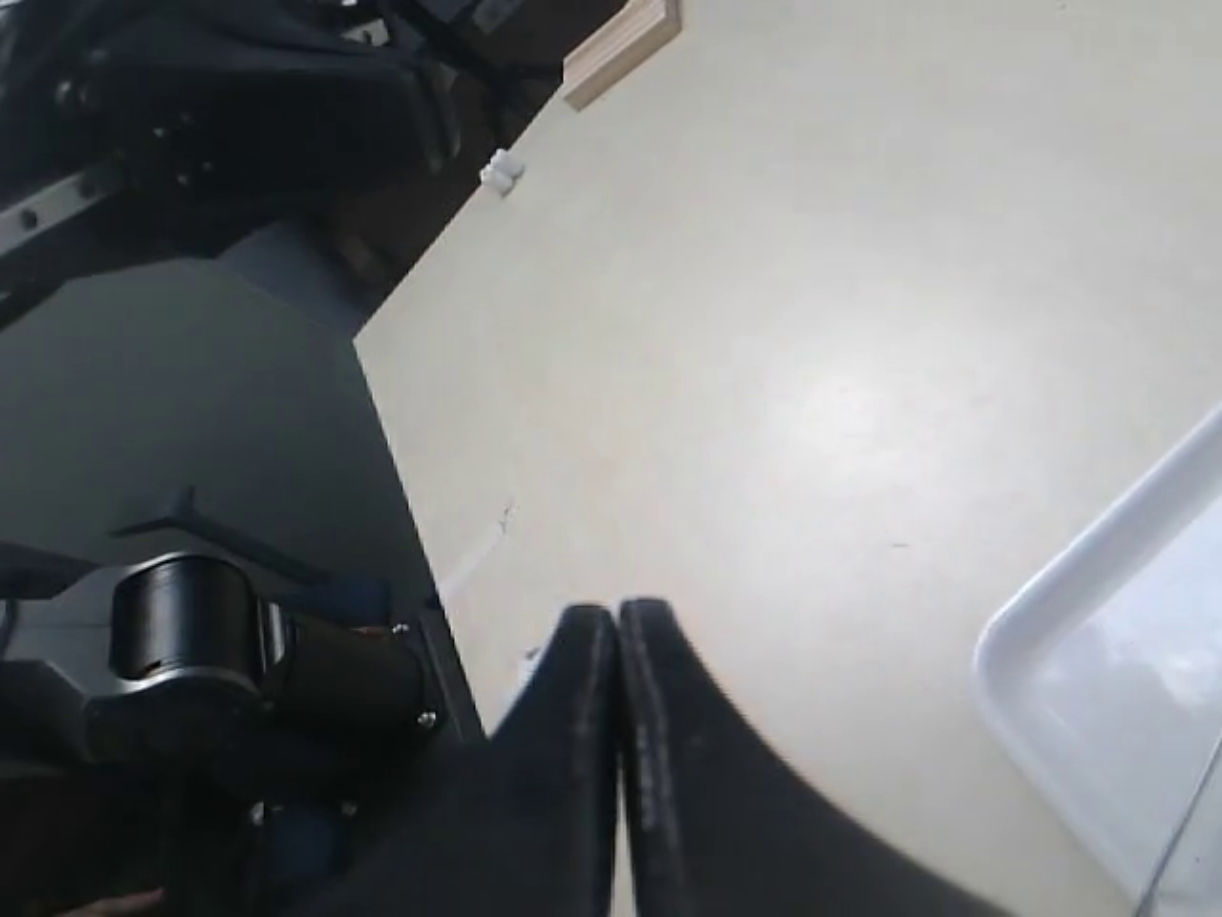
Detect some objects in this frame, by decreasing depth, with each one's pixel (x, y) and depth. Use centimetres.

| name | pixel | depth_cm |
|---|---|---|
| small white plastic part | [503, 161] | 83.2 |
| small white plastic part | [491, 176] | 83.2 |
| wooden block | [640, 29] | 75.8 |
| white plastic tray | [1100, 679] | 31.8 |

